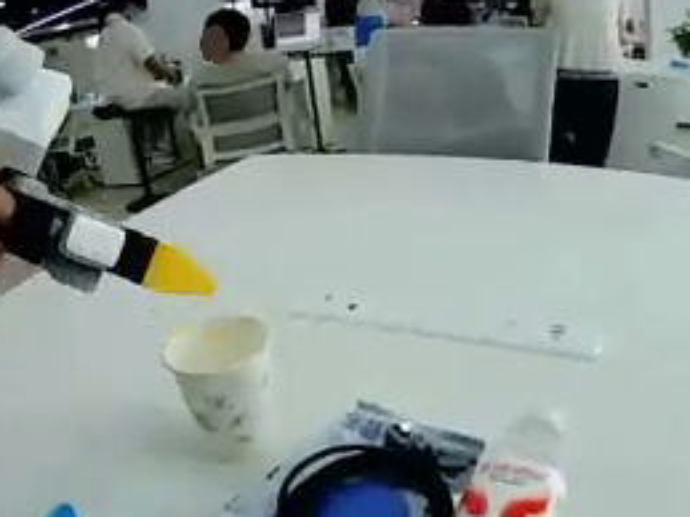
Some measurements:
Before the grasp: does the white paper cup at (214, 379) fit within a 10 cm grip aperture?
Yes
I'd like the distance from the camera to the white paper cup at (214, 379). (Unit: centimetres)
Maybe 35.4 cm.
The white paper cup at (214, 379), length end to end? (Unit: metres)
It's 0.091 m long.
